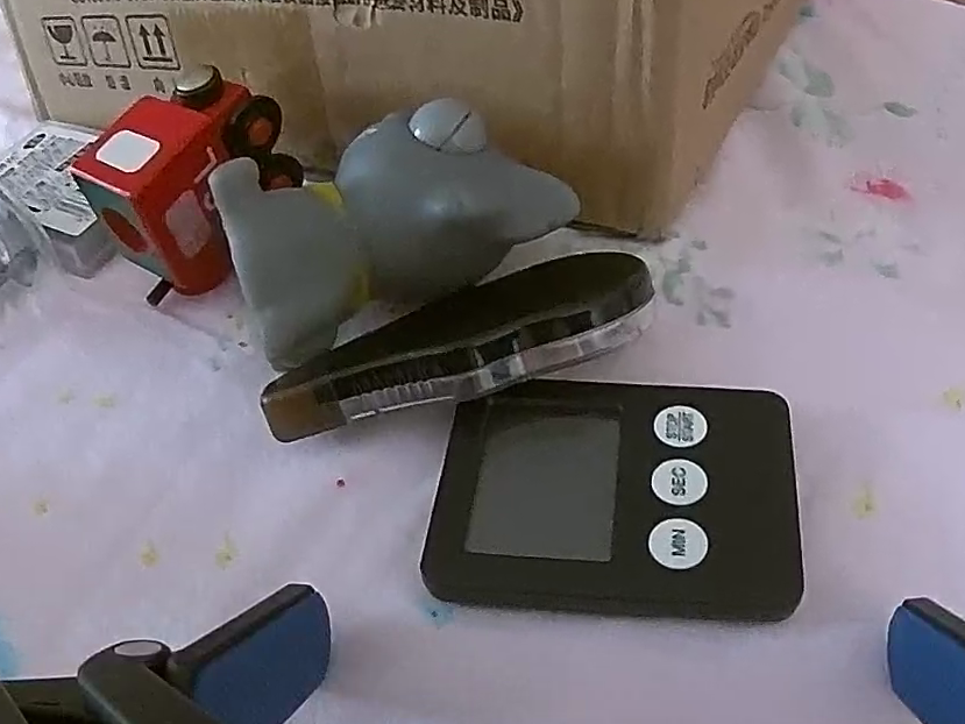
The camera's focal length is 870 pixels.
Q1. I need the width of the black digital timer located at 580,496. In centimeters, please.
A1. 6.8cm

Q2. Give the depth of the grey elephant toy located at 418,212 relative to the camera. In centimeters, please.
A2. 17.1cm

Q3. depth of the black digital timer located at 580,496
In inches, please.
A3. 6.4in

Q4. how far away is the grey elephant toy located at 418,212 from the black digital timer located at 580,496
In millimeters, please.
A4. 66mm

